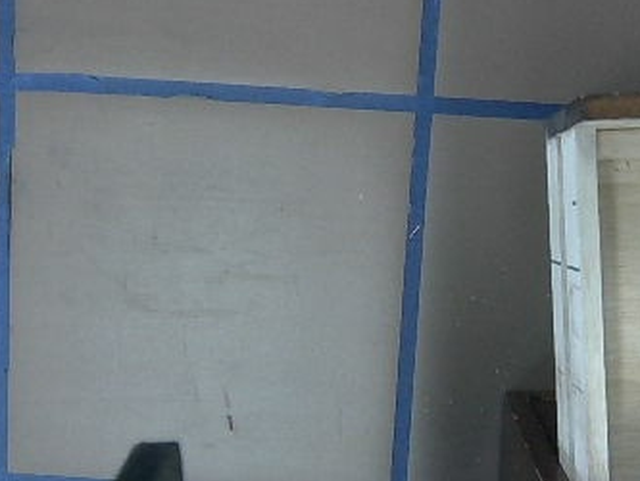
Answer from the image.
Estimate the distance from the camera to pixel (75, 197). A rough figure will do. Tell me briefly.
53cm, roughly.
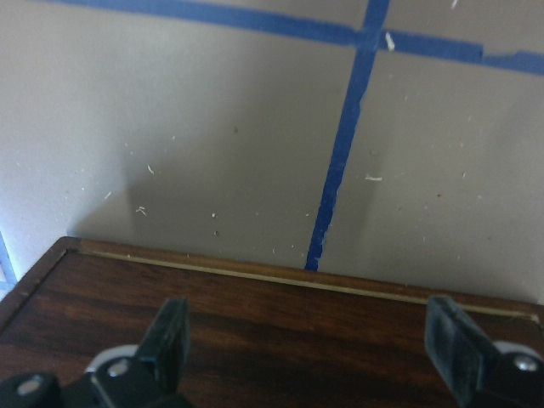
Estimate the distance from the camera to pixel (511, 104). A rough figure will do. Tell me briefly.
20cm, roughly.
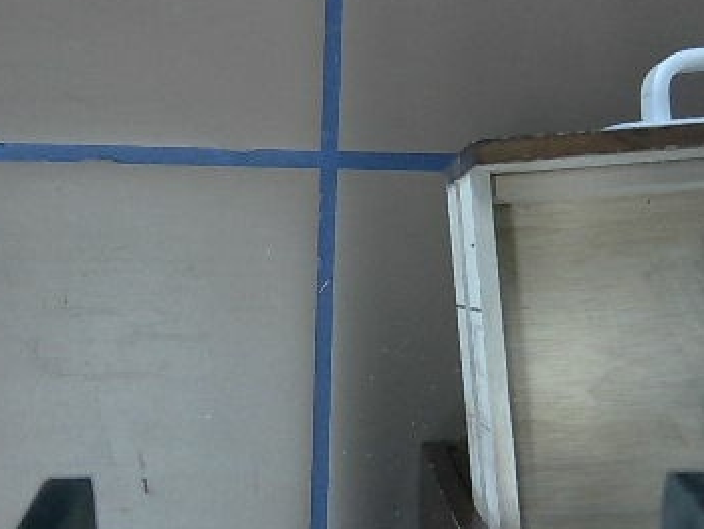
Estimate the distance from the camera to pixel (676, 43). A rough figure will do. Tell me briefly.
55cm, roughly.
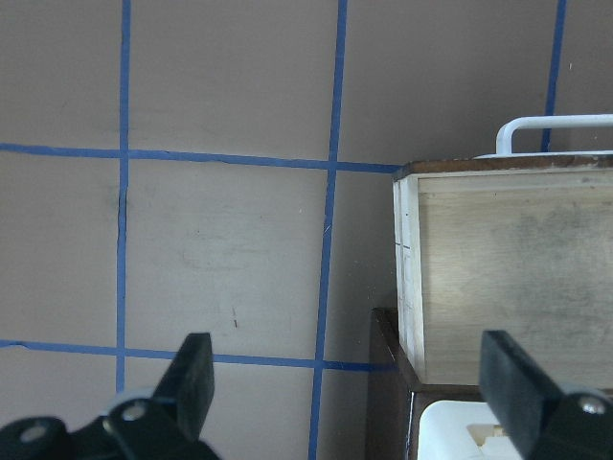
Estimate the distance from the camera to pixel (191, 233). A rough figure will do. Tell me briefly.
52cm, roughly.
